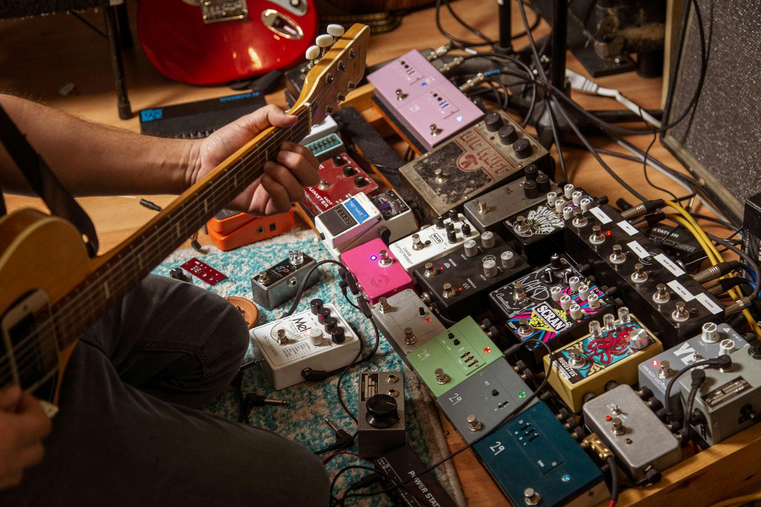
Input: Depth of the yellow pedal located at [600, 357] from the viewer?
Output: It's roughly 1.355 m from the lens.
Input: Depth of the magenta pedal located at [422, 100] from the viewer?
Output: It's roughly 1.726 m from the lens.
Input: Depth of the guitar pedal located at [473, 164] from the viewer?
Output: It's roughly 1.615 m from the lens.
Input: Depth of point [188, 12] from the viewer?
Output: It's roughly 1.987 m from the lens.
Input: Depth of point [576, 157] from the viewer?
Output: It's roughly 1.745 m from the lens.
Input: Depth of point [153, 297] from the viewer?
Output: It's roughly 1.386 m from the lens.
